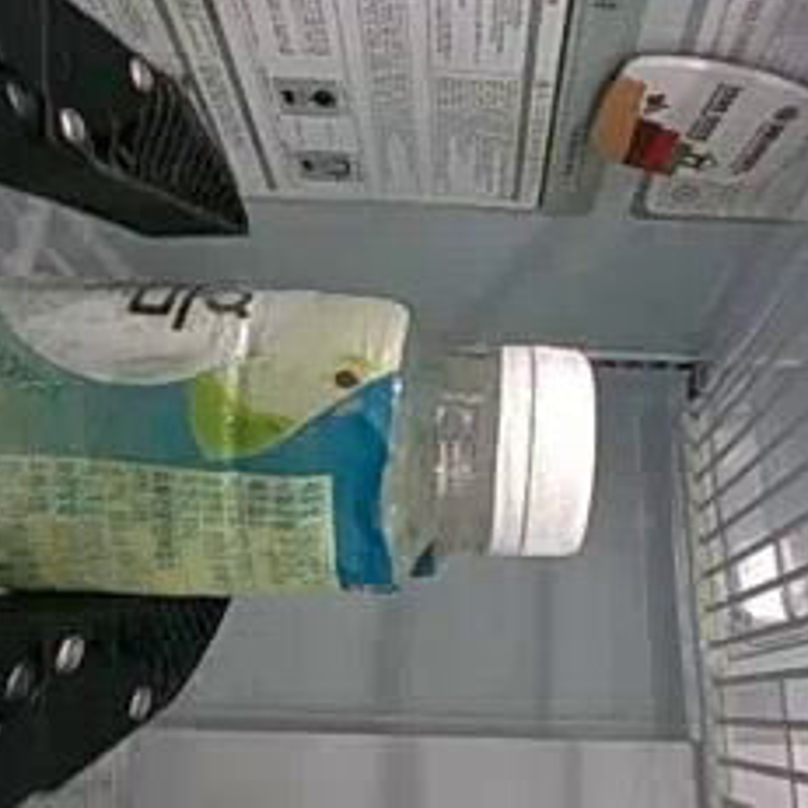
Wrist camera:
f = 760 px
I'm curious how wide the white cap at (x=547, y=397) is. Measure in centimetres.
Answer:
Around 1.7 centimetres across.
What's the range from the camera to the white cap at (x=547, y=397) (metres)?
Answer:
Looks like 0.137 metres.
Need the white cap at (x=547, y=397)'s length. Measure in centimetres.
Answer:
Roughly 3.8 centimetres.
